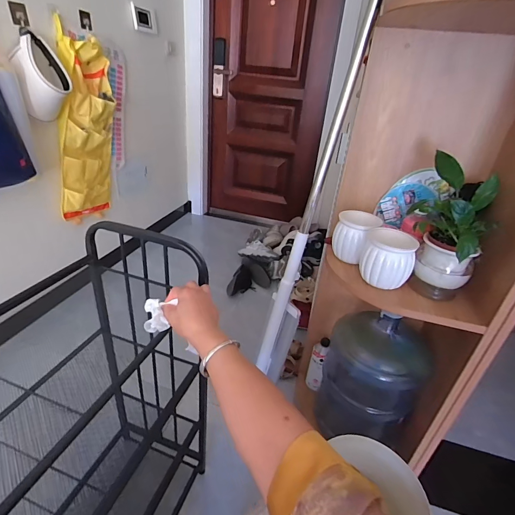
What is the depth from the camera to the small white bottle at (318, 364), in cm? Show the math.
Opposite edges: (324, 337), (312, 390)
Physical size across the view ≈ 19.0 cm
Apparent size = sqrt((324 - 312)^2 + (390 - 337)^2) = 54 px
Focal length ≈ 320 px
Distance from the camera = focal length * physical size / apparent size = 320 * 19.0 / 54 = 112.6 cm
